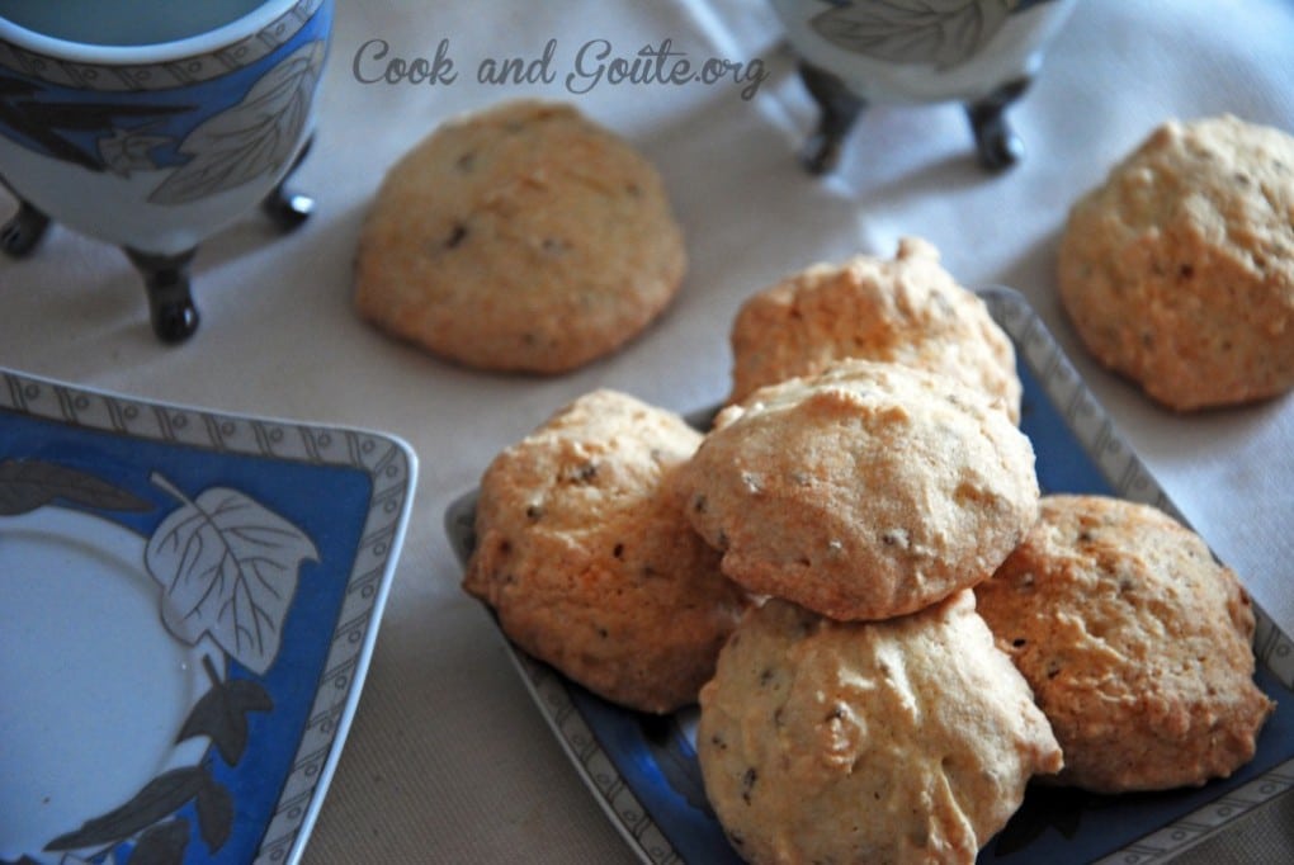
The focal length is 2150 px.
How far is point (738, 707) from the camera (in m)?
0.37
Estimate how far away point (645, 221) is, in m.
0.48
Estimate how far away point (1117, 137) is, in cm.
52.5
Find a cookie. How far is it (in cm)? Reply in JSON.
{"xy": [863, 488], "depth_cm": 36.9}
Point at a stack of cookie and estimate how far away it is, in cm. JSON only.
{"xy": [867, 570], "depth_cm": 36.3}
